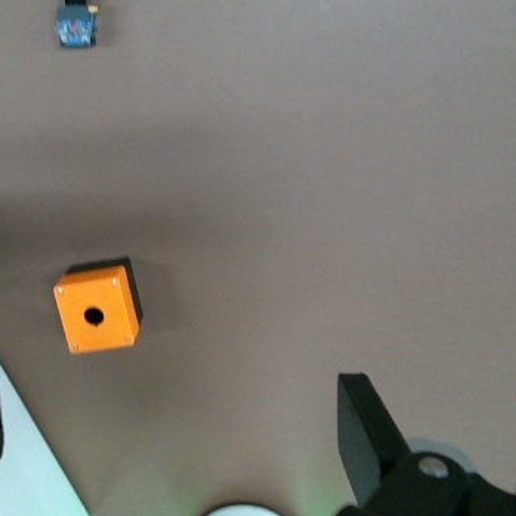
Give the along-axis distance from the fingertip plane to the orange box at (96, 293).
About 42.3 cm, forward only.
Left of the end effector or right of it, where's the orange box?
Going by the photo, left.
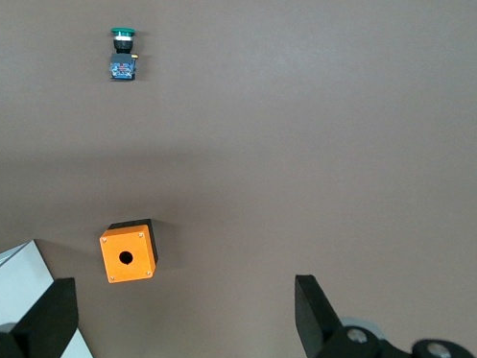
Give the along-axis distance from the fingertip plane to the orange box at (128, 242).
About 40.4 cm, forward only.
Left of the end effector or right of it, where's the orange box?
Going by the photo, left.
